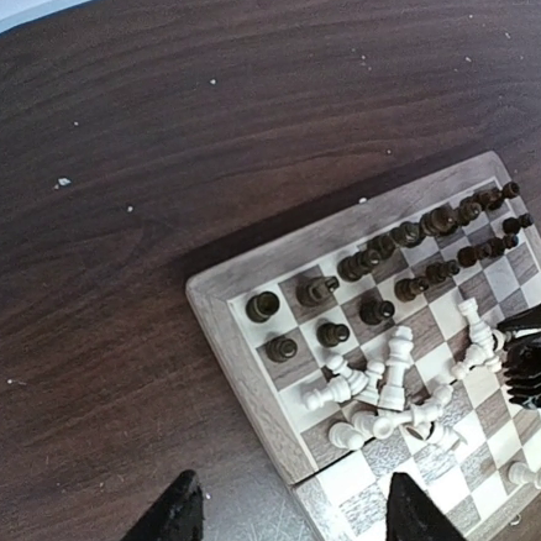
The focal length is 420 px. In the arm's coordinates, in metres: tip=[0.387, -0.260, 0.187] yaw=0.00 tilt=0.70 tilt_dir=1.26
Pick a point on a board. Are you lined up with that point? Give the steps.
Board: at (339, 487)
Spot straight below the gripper: (228, 418)
Gap right in the image ≈ 0.069 m
Gap up in the image ≈ -0.044 m
Image right, in the arm's axes = (cos(yaw), sin(yaw)) = (cos(0.00), sin(0.00)) = (1.000, 0.000)
Image up, in the arm's axes = (-sin(yaw), cos(yaw)) = (0.000, 1.000)
Move = gap right × image right + gap up × image up = 0.069 × (1.000, 0.000) + (-0.044) × (0.000, 1.000) = (0.069, -0.044) m
Goal = tip + move = (0.387, -0.260) + (0.069, -0.044) = (0.456, -0.304) m
Distance to move = √(0.069² + (-0.044)²) = 0.082 m
Lined up (within 0.02 m)? 0.082 ≥ 0.02, so no
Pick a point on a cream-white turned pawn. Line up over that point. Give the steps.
Cream-white turned pawn: at (345, 437)
Spot straight below the gripper: (228, 418)
Gap right in the image ≈ 0.070 m
Gap up in the image ≈ -0.010 m
Image right, in the arm's axes = (cos(yaw), sin(yaw)) = (cos(0.00), sin(0.00)) = (1.000, 0.000)
Image up, in the arm's axes = (-sin(yaw), cos(yaw)) = (0.000, 1.000)
Move = gap right × image right + gap up × image up = 0.070 × (1.000, 0.000) + (-0.010) × (0.000, 1.000) = (0.070, -0.010) m
Goal = tip + move = (0.387, -0.260) + (0.070, -0.010) = (0.457, -0.270) m
Distance to move = √(0.070² + (-0.010)²) = 0.071 m
Already lined up (within 0.02 m)? 0.071 ≥ 0.02, so no
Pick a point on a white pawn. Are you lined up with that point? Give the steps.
White pawn: at (520, 474)
Spot straight below the gripper: (228, 418)
Gap right in the image ≈ 0.220 m
Gap up in the image ≈ -0.057 m
Image right, in the arm's axes = (cos(yaw), sin(yaw)) = (cos(0.00), sin(0.00)) = (1.000, 0.000)
Image up, in the arm's axes = (-sin(yaw), cos(yaw)) = (0.000, 1.000)
Move = gap right × image right + gap up × image up = 0.220 × (1.000, 0.000) + (-0.057) × (0.000, 1.000) = (0.220, -0.057) m
Goal = tip + move = (0.387, -0.260) + (0.220, -0.057) = (0.607, -0.317) m
Distance to move = √(0.220² + (-0.057)²) = 0.227 m
Lined up (within 0.02 m)? 0.227 ≥ 0.02, so no
